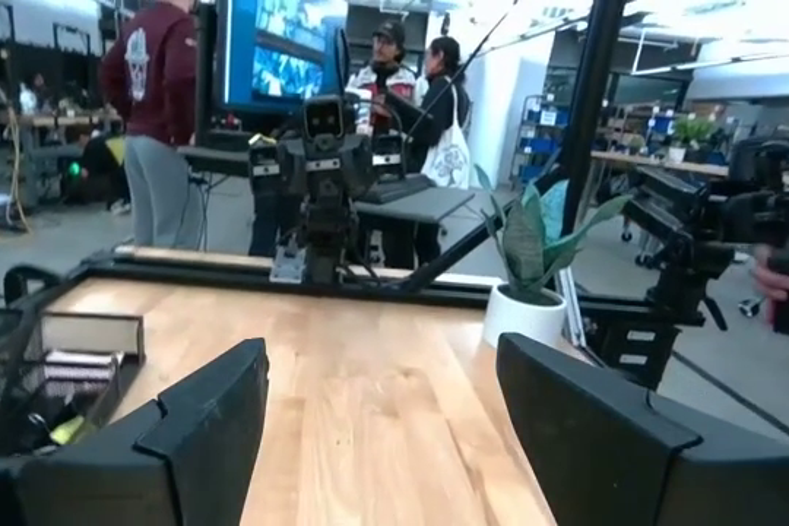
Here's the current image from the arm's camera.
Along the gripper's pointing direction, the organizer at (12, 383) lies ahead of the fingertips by 20 cm.
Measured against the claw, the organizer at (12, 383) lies left.
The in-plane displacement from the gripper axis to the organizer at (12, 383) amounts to 26 cm to the left and 15 cm down.
